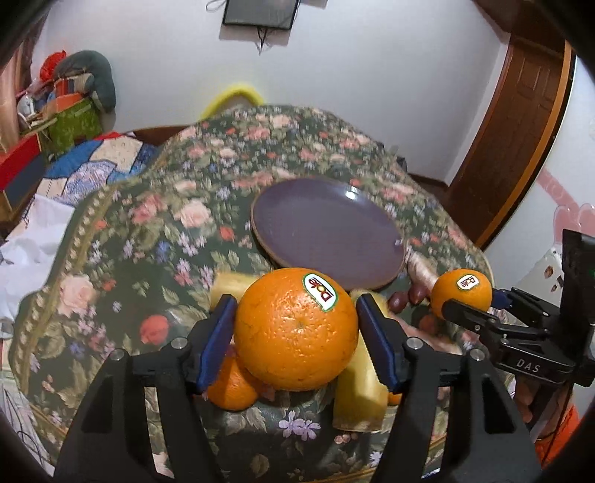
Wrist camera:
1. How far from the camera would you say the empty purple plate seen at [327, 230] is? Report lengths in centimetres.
Somewhere near 28.1 cm.
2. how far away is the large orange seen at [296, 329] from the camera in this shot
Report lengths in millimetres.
About 89 mm.
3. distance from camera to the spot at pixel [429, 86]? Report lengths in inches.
The camera is 50.0 in from the spot at pixel [429, 86].
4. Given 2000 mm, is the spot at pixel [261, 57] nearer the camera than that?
yes
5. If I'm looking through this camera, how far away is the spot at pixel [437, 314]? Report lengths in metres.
Around 0.170 m.
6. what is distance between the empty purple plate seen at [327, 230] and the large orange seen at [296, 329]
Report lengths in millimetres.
My estimate is 201 mm.
